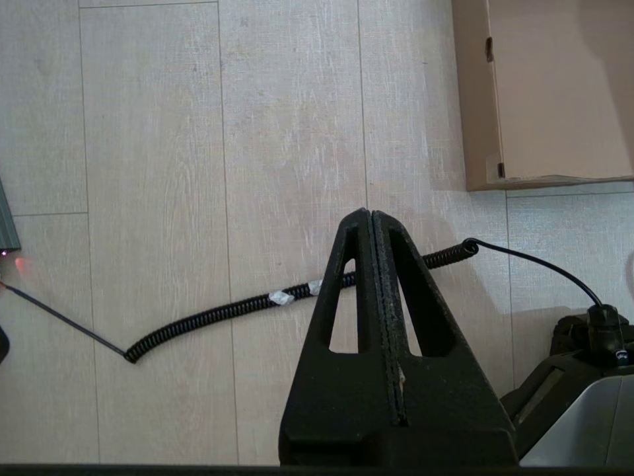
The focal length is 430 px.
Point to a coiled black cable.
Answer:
(280, 300)

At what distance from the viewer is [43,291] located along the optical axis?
65.3 cm

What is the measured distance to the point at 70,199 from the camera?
2.148ft

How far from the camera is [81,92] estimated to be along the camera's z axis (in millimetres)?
658

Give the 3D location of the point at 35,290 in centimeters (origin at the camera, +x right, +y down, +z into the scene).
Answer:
(-42.1, 7.9, 65.3)

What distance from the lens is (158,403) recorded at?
0.64 m

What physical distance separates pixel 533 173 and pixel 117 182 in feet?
2.05

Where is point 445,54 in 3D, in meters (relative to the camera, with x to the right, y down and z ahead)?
(0.196, -0.280, 0.650)

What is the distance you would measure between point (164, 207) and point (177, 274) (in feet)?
0.34

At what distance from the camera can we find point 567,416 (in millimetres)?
380

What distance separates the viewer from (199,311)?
647 mm

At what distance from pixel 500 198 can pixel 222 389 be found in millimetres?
508

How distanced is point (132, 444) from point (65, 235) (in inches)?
12.91

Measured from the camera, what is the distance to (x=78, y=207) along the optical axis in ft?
2.15

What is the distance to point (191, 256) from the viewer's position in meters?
0.65
